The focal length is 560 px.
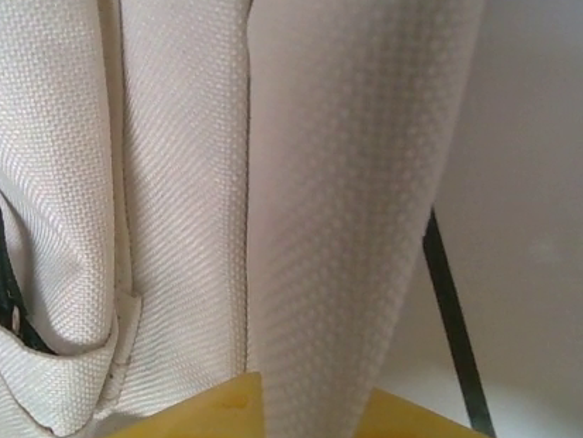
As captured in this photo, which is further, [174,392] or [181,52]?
[174,392]

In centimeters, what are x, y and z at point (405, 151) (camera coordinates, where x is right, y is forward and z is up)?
(1.1, 5.4, 0.7)

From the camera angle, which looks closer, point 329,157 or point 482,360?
point 329,157

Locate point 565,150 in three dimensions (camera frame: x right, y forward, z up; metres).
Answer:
(0.044, 0.090, 0.011)

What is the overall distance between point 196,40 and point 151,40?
0.034 feet

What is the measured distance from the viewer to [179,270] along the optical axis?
101 mm

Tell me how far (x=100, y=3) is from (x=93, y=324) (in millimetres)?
59

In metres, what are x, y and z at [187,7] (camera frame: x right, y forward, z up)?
(-0.016, 0.084, 0.032)

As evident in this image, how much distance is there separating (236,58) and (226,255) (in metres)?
0.033

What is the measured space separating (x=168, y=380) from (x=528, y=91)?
85mm

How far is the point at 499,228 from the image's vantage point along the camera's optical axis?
97 mm

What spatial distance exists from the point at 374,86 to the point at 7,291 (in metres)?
0.099

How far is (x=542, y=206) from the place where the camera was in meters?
0.093

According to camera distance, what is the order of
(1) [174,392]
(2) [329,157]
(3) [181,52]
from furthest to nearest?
1. (1) [174,392]
2. (3) [181,52]
3. (2) [329,157]

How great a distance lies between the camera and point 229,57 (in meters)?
0.083

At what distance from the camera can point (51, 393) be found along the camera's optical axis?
0.379ft

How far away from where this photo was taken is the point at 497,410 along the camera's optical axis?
10.0cm

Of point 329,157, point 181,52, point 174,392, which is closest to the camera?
point 329,157

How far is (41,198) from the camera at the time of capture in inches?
3.81

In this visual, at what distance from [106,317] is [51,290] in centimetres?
1.2

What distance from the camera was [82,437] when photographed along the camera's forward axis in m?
0.122

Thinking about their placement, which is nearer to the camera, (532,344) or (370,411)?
(370,411)

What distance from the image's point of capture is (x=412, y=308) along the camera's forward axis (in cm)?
10.5
